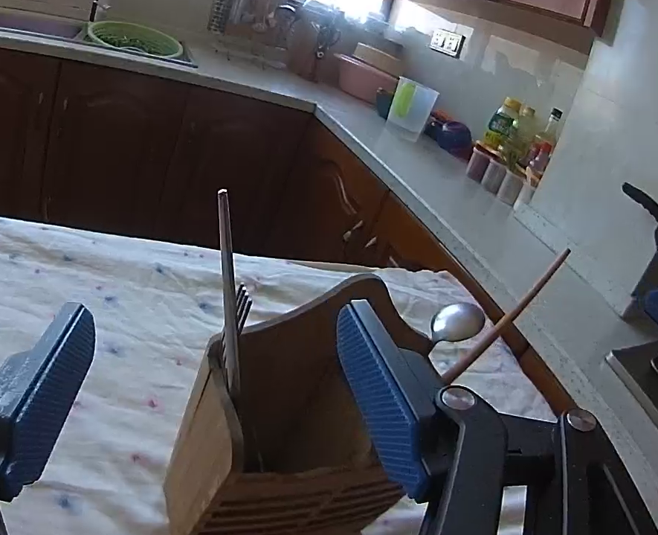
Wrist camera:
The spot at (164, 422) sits 31.4 cm from the camera.
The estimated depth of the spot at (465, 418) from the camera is 8.4 cm.
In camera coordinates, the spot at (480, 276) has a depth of 68.5 cm.
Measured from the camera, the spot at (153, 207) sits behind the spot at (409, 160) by 18.3 cm.
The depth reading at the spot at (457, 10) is 148.6 cm.
